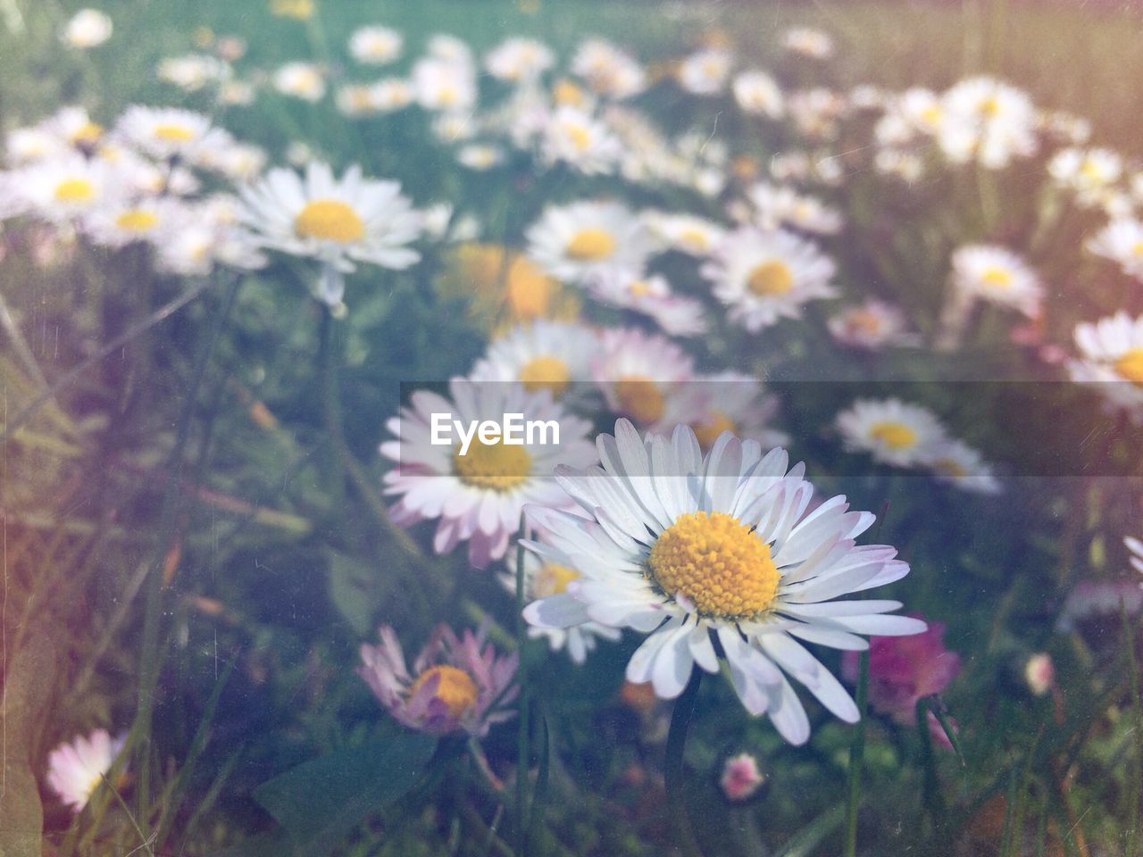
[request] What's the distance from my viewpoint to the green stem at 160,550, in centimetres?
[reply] About 9.9 centimetres.
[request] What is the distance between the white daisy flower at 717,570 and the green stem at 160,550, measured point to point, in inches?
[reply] It's about 2.0 inches.
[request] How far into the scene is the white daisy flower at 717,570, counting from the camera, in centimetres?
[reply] Its depth is about 7.4 centimetres.
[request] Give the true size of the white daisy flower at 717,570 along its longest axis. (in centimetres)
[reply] 2.6 centimetres end to end.
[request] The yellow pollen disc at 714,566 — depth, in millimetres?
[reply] It's 74 millimetres away.
